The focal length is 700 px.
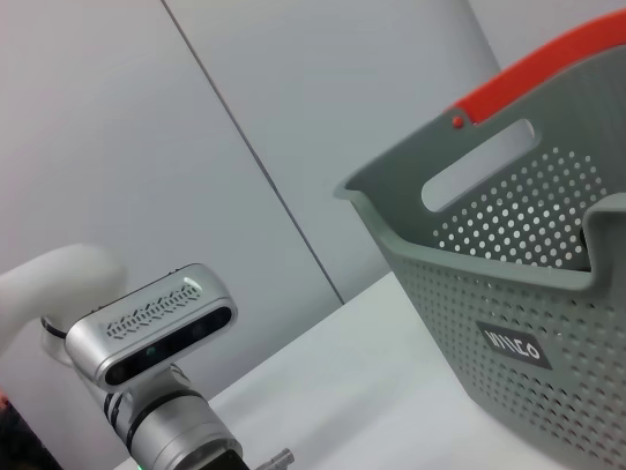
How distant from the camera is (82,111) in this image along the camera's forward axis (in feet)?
2.633

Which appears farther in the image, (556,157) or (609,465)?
(556,157)

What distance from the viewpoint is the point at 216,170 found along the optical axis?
85.8 cm

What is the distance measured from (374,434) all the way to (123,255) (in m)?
0.411

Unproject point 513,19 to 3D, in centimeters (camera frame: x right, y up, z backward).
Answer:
(23.6, 25.4, -83.7)

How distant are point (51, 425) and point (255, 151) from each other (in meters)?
0.410

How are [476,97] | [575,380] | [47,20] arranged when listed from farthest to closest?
[47,20] > [476,97] > [575,380]

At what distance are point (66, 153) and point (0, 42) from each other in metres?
0.133

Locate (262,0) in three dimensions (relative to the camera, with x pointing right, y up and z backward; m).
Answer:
(-0.060, 0.281, -0.849)

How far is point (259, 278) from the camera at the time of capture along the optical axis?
892 millimetres

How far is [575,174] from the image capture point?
0.575 meters

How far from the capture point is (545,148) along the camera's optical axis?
0.567m

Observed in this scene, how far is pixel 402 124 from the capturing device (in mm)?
924

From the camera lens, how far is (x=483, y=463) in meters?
0.460

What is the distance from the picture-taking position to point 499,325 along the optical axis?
0.363 metres

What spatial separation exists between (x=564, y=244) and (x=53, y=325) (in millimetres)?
404

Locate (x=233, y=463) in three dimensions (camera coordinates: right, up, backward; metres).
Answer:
(-0.044, -0.128, -0.390)

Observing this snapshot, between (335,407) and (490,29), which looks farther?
(490,29)

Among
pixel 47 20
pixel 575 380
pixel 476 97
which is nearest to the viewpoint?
pixel 575 380

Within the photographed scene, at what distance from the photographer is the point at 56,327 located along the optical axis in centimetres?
49.6

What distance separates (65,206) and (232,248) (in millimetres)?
202

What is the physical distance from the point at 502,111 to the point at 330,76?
374mm

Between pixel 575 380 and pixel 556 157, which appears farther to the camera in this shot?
pixel 556 157
